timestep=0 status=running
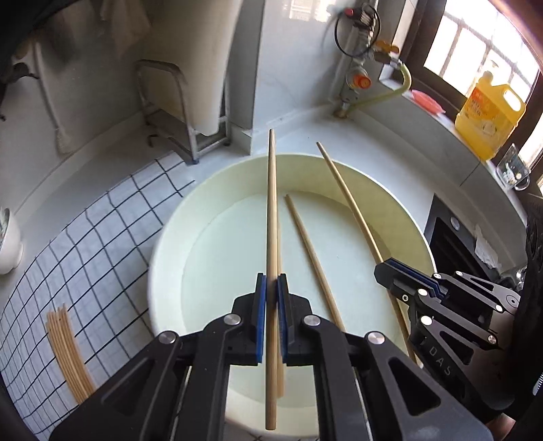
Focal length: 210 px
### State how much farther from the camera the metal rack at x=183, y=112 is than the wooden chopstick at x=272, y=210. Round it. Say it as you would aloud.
eight centimetres

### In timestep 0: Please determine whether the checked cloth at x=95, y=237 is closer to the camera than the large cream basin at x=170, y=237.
no

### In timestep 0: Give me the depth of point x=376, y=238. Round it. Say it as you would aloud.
twenty-six centimetres

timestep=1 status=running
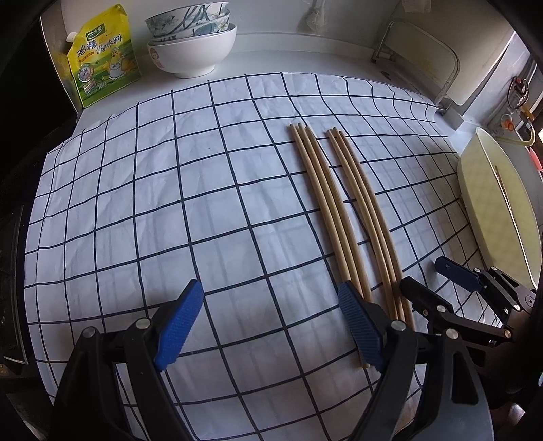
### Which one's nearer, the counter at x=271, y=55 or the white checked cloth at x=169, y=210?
the white checked cloth

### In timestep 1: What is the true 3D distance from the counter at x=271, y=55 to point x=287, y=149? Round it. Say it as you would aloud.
twenty-seven centimetres

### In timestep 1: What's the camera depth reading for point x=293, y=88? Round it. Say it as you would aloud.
twenty-two centimetres

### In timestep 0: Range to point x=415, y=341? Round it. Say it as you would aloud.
eight centimetres

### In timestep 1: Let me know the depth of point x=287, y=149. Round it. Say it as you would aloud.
nineteen centimetres

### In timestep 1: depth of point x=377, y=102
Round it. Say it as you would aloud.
twenty-five centimetres

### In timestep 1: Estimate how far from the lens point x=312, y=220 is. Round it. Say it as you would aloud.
seventeen centimetres

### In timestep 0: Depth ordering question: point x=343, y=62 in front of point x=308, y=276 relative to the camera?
no

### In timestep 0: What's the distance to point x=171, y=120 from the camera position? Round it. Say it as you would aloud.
thirty-five centimetres

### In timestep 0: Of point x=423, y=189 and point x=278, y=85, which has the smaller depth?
point x=278, y=85

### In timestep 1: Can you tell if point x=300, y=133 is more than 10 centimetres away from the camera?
yes

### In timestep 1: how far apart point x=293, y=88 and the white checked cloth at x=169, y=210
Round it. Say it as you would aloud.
twenty-one centimetres

